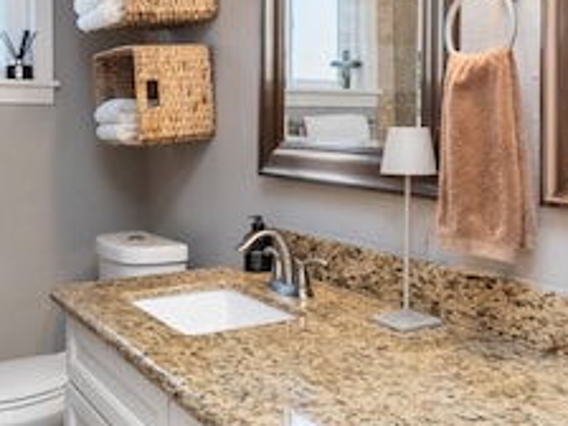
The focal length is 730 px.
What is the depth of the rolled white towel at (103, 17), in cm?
215.8
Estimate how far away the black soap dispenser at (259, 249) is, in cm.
188.8
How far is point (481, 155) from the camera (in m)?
1.233
